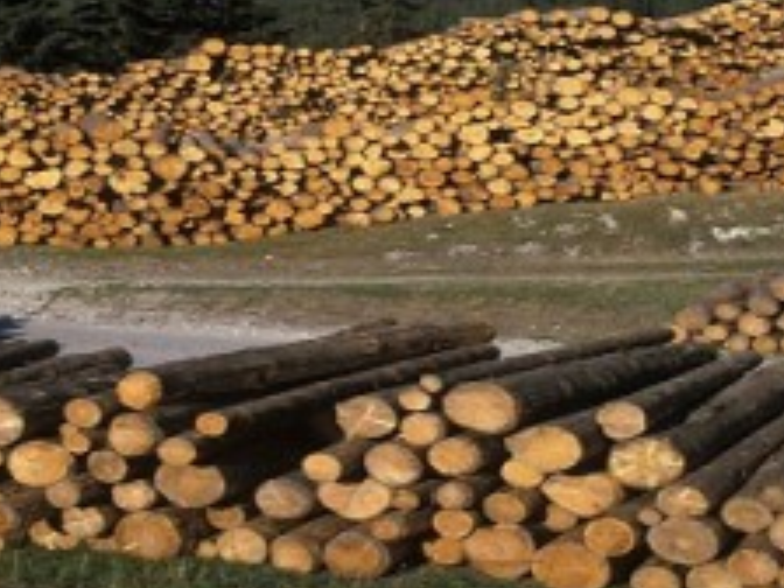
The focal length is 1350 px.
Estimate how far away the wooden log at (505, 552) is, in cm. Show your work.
Opposite edges: (463, 552), (536, 552)
Real span ≈ 34.7 cm
Span in pixels = 536 − 463 = 73 px
Depth = focal length × real span ÷ span in pixels = 1350 × 34.7 ÷ 73 = 641.7 cm
